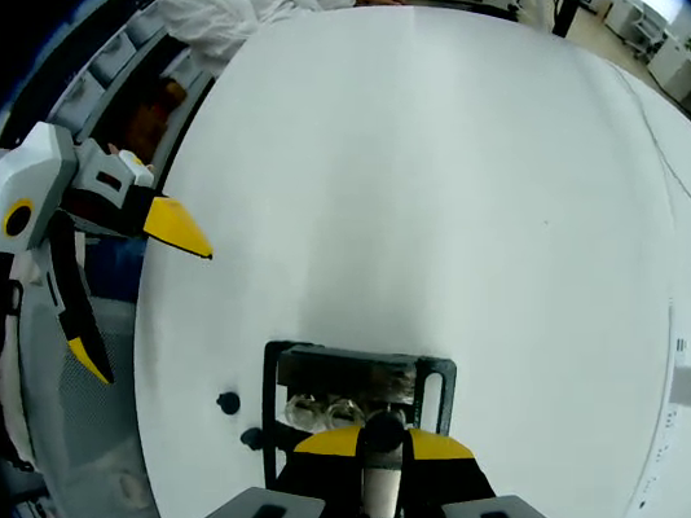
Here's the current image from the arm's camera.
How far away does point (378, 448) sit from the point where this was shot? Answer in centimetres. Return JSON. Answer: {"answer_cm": 10.1}
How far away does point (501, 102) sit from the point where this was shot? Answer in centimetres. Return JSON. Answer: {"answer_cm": 21.4}
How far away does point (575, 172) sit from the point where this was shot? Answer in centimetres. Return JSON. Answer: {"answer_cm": 18.3}
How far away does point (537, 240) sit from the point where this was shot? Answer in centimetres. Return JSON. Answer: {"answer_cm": 17.6}
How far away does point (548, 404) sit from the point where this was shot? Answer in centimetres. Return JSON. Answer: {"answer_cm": 14.2}
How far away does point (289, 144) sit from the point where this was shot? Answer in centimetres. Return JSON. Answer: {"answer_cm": 24.2}
